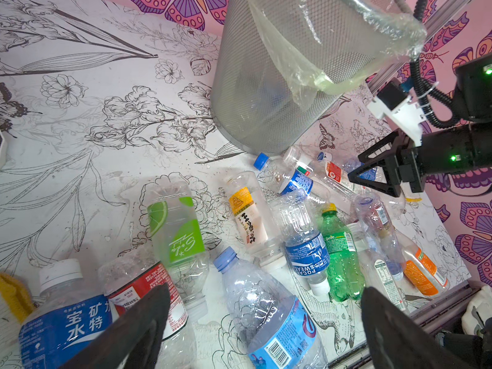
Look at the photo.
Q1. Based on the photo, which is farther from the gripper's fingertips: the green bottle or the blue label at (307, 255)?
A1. the green bottle

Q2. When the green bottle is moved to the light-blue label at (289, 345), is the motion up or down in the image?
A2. down

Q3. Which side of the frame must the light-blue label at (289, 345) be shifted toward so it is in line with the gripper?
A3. left

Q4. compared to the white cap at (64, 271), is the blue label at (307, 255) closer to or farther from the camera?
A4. farther

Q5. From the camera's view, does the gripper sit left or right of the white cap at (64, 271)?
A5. right

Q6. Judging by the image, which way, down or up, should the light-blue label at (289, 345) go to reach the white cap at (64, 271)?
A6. up

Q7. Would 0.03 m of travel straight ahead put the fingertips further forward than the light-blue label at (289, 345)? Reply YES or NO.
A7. NO

